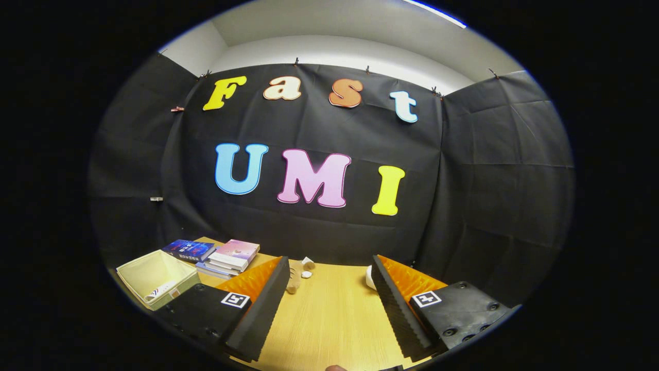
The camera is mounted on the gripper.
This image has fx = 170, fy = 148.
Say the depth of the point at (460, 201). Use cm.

74.7

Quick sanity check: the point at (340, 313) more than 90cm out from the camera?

no

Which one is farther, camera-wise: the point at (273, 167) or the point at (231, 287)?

point at (273, 167)

